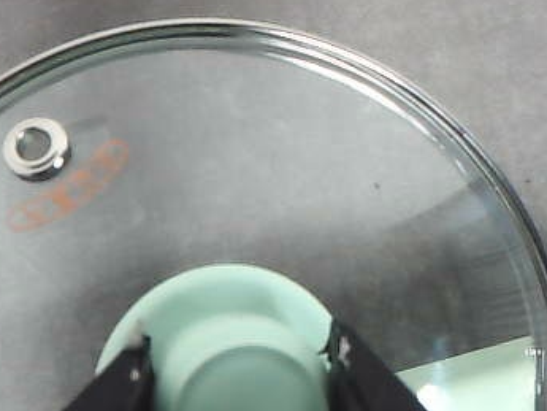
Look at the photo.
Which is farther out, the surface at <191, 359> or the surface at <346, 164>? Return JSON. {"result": "surface at <346, 164>"}
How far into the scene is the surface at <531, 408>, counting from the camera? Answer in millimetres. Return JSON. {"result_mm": 162}
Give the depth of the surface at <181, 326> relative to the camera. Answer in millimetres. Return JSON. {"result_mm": 113}
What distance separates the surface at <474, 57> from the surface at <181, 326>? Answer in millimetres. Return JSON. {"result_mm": 313}
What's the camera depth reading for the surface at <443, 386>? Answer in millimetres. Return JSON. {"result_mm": 271}
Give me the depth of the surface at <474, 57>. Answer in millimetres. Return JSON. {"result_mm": 385}
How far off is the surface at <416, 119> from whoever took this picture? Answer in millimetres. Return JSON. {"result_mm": 162}
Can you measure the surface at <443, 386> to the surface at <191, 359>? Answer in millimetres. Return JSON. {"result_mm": 187}
